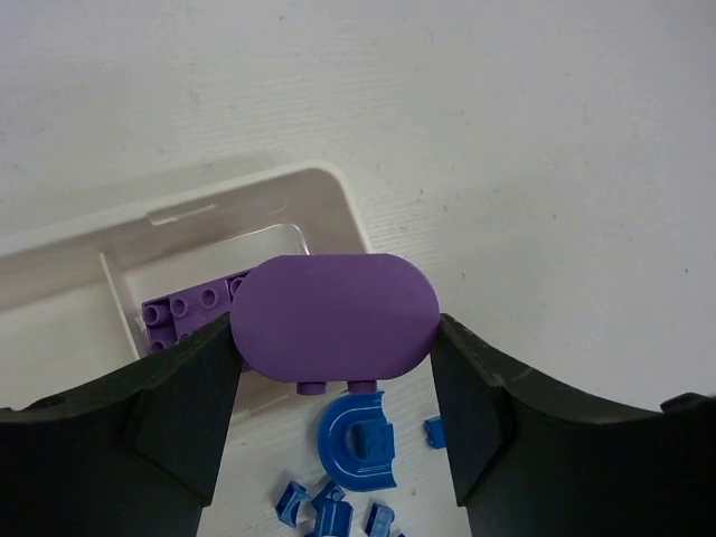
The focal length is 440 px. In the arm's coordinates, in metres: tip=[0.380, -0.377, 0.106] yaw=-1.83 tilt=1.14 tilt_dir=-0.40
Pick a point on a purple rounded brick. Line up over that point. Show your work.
Purple rounded brick: at (314, 318)
Going straight down, the gripper lands at: (343, 322)
Error right in the image ≈ -0.014 m
Error up in the image ≈ -0.002 m
Image right, in the arm's axes = (cos(yaw), sin(yaw)) = (cos(-1.83), sin(-1.83)) = (-0.256, -0.967)
Image up, in the arm's axes = (-sin(yaw), cos(yaw)) = (0.967, -0.256)
Move = error right × image right + error up × image up = -0.014 × (-0.256, -0.967) + (-0.002) × (0.967, -0.256) = (0.002, 0.014) m
New position = tip + move = (0.380, -0.377) + (0.002, 0.014) = (0.382, -0.363) m
Distance to move = √(0.002² + 0.014²) = 0.014 m
Lined up already (within 0.02 m)? 0.014 < 0.02, so yes
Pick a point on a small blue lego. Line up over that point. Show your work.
Small blue lego: at (433, 425)
Going straight down, the gripper lands at: (343, 322)
Error right in the image ≈ 0.076 m
Error up in the image ≈ -0.046 m
Image right, in the arm's axes = (cos(yaw), sin(yaw)) = (cos(-1.83), sin(-1.83)) = (-0.256, -0.967)
Image up, in the arm's axes = (-sin(yaw), cos(yaw)) = (0.967, -0.256)
Move = error right × image right + error up × image up = 0.076 × (-0.256, -0.967) + (-0.046) × (0.967, -0.256) = (-0.064, -0.062) m
New position = tip + move = (0.380, -0.377) + (-0.064, -0.062) = (0.316, -0.439) m
Distance to move = √((-0.064)² + (-0.062)²) = 0.089 m
Lined up already (within 0.02 m)? 0.089 ≥ 0.02, so no
